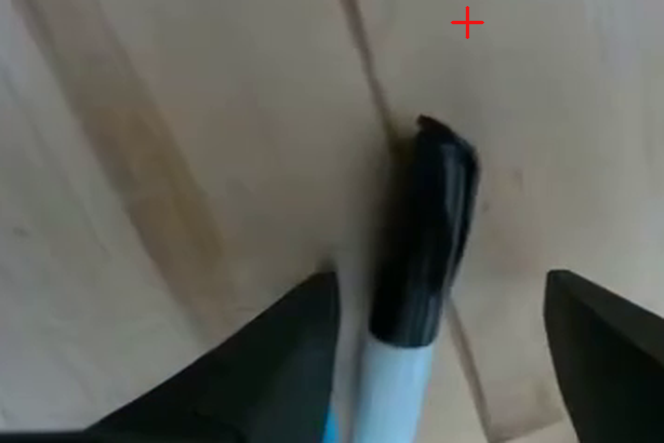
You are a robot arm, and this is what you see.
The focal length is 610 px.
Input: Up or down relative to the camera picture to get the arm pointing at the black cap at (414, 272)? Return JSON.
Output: {"estimate": "up"}
